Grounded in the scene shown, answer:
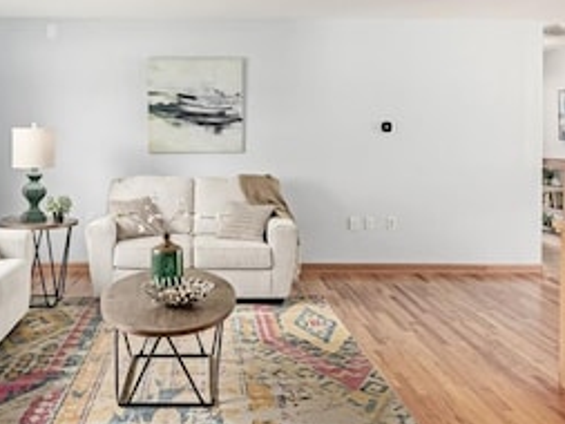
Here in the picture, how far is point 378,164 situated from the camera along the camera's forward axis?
6205mm

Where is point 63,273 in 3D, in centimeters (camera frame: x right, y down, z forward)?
(-182, 49, 528)

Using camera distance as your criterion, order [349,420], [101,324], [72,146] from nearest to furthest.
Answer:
[349,420], [101,324], [72,146]

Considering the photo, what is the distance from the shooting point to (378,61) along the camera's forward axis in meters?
6.10

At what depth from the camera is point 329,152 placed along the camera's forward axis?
6142 mm

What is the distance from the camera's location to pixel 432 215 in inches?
249

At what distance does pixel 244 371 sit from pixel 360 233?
279 centimetres

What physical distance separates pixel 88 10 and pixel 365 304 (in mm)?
3357

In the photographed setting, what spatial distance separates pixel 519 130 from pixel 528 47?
775 mm

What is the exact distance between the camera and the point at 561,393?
11.8 feet

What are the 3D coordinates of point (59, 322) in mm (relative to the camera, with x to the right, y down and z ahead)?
(-1570, 760, 4505)

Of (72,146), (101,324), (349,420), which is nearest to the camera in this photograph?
(349,420)

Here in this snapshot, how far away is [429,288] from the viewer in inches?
228

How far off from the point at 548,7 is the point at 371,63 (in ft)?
5.02

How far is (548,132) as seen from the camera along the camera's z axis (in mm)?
9276

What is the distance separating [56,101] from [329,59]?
2590mm

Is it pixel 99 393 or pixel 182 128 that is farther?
pixel 182 128

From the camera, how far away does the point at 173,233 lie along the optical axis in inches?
212

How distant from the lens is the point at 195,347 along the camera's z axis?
4049 mm

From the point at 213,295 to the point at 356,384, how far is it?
899 mm

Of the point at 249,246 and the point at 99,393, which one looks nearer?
the point at 99,393

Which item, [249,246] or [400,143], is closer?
[249,246]

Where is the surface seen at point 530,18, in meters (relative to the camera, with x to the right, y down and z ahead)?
(2.24, -1.79, 6.03)
